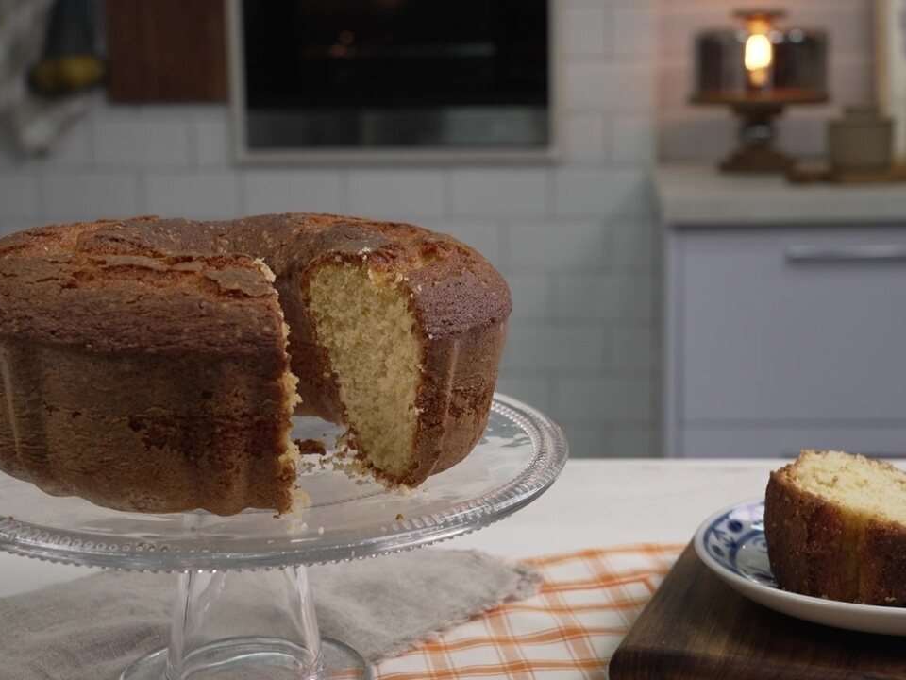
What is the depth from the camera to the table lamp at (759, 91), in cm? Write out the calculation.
Edge pixels: (759, 9), (759, 173)
True span across the line of sight ≈ 34.5 cm
Span in pixels = 173 - 9 = 164 px
Focal length ≈ 1300 px
Depth = focal length * true span / span in pixels = 1300 * 34.5 / 164 = 273.5 cm
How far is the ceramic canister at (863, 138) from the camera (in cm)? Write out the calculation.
Edge pixels: (859, 105), (859, 171)
True span across the line of sight ≈ 12.7 cm
Span in pixels = 171 - 105 = 66 px
Depth = focal length * true span / span in pixels = 1300 * 12.7 / 66 = 250.2 cm
